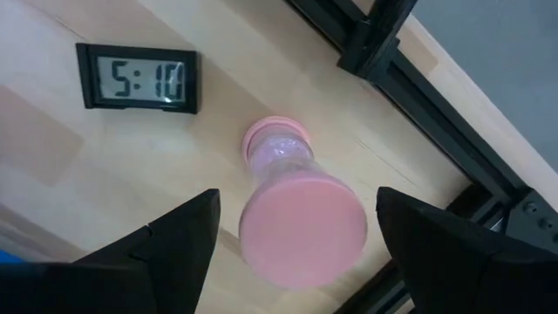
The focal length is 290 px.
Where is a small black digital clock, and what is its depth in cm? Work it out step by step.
Position in the image: (140, 79)
Edges: (80, 75), (200, 81)
Size in pixels = sqrt((200 - 80)**2 + (81 - 75)**2) = 120 px
Real size ~ 6.4 cm
Distance = focal length * real size / size in pixels = 290 * 6.4 / 120 = 15.5 cm
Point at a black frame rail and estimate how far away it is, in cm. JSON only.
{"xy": [418, 114], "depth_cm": 17.5}
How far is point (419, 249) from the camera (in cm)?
8.0
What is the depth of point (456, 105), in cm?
18.9
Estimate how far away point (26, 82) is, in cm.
16.6
